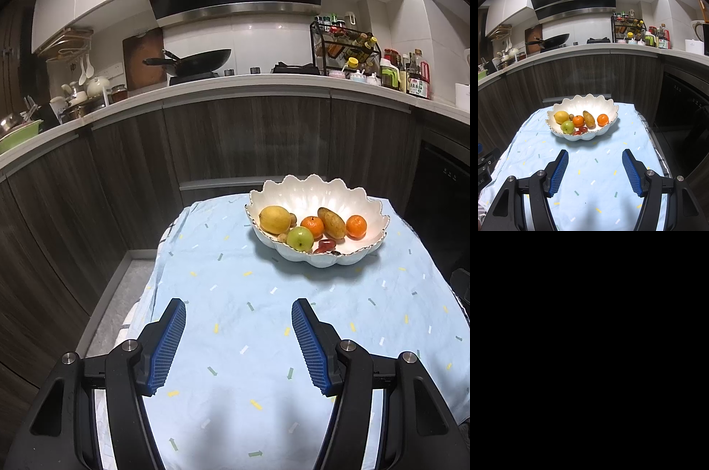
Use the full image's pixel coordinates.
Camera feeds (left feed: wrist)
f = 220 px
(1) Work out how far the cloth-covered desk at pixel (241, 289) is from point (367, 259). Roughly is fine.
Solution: 23cm
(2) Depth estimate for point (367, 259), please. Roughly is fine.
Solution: 35cm
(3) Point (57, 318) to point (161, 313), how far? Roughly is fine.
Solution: 60cm
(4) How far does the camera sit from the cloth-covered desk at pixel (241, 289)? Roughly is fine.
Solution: 34cm
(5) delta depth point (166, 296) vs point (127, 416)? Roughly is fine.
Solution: 29cm
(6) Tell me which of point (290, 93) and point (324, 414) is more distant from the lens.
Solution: Point (290, 93)
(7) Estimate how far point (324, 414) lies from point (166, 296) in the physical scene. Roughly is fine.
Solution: 28cm
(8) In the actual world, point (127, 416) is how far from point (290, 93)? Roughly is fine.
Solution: 80cm
